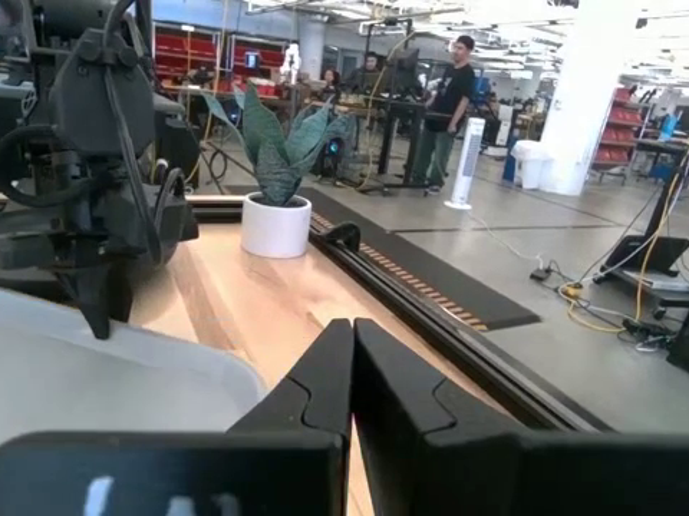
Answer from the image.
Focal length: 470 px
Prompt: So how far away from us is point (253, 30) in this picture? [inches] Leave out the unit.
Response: 188.2

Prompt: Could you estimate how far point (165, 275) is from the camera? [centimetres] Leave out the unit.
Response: 54.1

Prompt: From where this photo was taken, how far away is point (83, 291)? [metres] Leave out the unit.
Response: 0.349

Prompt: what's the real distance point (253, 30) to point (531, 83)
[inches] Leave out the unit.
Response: 125.6

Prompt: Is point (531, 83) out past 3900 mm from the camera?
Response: yes

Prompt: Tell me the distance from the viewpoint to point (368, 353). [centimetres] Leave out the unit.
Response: 8.8

